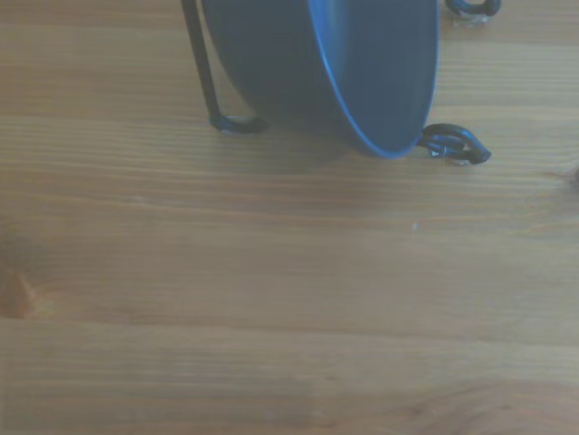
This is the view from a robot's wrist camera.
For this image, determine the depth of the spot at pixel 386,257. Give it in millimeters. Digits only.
247
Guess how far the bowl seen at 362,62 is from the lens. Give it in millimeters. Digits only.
252
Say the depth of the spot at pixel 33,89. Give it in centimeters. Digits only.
26.5
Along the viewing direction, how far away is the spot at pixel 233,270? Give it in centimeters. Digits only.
24.7
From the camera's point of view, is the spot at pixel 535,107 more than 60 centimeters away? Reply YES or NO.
NO
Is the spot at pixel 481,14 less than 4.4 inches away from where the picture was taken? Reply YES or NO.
NO
